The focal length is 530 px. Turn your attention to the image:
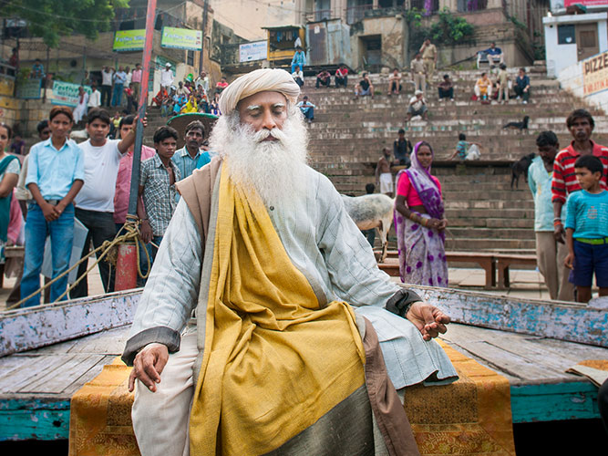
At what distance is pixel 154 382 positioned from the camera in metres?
1.56

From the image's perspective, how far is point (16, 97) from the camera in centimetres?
2444

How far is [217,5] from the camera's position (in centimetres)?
2044

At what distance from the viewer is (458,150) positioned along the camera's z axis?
14015mm

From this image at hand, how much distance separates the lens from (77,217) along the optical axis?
15.9 feet

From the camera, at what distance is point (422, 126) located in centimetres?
1724

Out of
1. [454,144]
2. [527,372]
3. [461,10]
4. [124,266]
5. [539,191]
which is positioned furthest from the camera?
[461,10]

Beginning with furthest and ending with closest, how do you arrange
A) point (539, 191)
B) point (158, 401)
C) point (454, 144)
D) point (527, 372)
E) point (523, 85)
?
point (523, 85) > point (454, 144) > point (539, 191) > point (527, 372) > point (158, 401)

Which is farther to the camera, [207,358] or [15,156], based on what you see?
[15,156]

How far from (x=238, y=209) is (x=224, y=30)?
1609 cm

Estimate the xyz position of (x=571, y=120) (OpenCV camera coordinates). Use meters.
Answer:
(2.38, -0.95, 4.78)

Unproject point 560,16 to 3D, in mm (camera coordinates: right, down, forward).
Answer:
(11269, -9286, 23638)

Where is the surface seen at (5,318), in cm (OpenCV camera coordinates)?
(-143, 43, 255)

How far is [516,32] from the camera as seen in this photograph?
2897 cm

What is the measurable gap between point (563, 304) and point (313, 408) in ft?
6.01

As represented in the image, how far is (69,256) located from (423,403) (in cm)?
371

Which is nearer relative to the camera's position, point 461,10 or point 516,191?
point 516,191

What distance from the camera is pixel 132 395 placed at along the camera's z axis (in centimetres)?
173

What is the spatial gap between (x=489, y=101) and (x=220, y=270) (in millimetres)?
18835

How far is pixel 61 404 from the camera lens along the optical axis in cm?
180

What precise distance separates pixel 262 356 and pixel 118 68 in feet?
92.4

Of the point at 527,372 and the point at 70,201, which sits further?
the point at 70,201

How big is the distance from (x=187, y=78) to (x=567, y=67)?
710 inches
